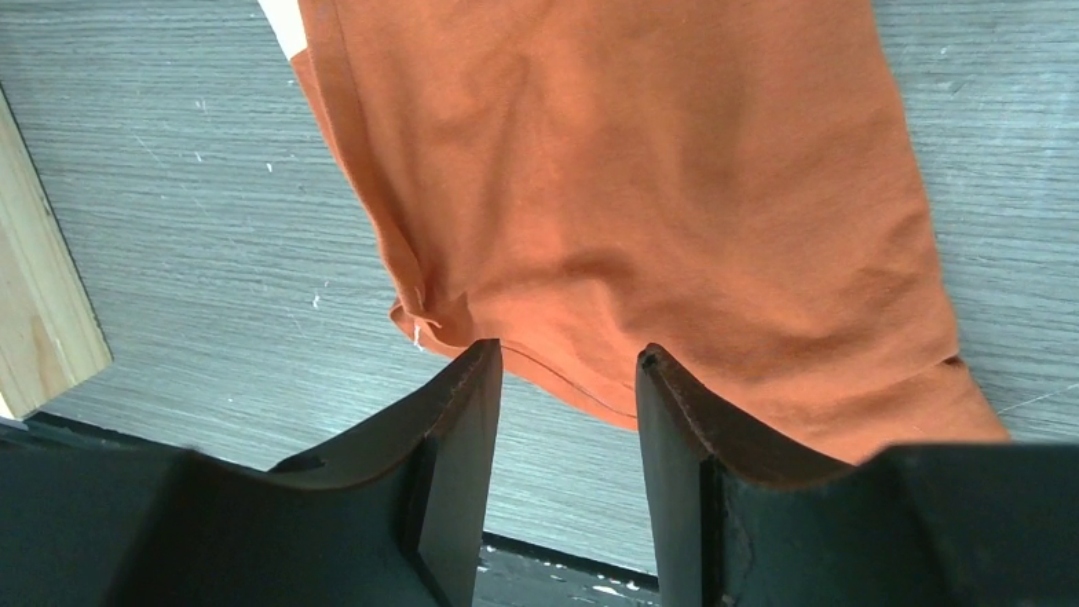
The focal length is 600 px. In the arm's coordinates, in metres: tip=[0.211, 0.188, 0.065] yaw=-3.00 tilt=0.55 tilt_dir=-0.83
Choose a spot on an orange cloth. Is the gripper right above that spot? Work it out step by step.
Orange cloth: at (610, 114)
Where the gripper would land: (616, 280)
Offset right in the image ≈ -0.003 m
Offset up in the image ≈ 0.052 m
Image right, in the arm's axes = (cos(yaw), sin(yaw)) = (cos(-3.00), sin(-3.00)) = (-0.990, -0.141)
Image up, in the arm's axes = (-sin(yaw), cos(yaw)) = (0.141, -0.990)
Move = offset right * image right + offset up * image up = -0.003 * (-0.990, -0.141) + 0.052 * (0.141, -0.990) = (0.010, -0.051) m
Goal = tip + move = (0.211, 0.188) + (0.010, -0.051) = (0.221, 0.137) m
Length of the move = sqrt(0.010^2 + (-0.051)^2) = 0.052 m
Lined up (within 0.02 m)? 0.052 >= 0.02, so no
